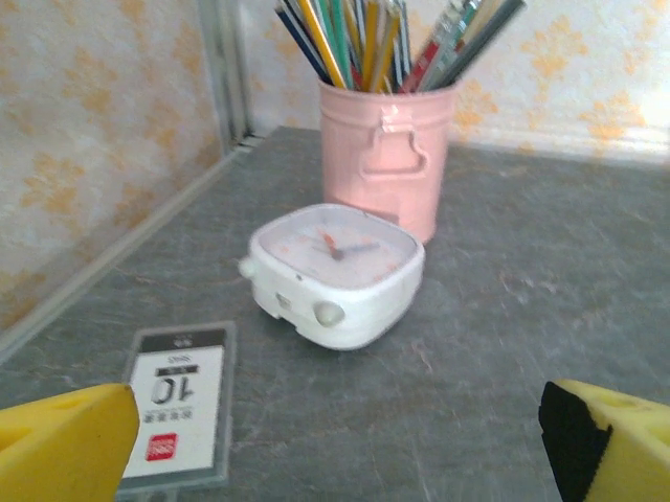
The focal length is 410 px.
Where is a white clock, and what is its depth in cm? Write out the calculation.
Position in the image: (335, 273)
Opposite edges: (251, 235), (408, 308)
Size in pixels = √((408 - 251)² + (308 - 235)²) = 173 px
Actual size ≈ 10.1 cm
Distance = focal length · actual size / size in pixels = 410 · 10.1 / 173 = 23.9 cm
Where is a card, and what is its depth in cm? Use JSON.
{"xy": [178, 412], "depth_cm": 19.7}
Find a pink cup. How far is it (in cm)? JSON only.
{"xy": [385, 157], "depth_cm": 25.9}
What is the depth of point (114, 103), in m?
0.367
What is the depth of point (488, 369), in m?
0.221
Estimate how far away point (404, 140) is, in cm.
25.3
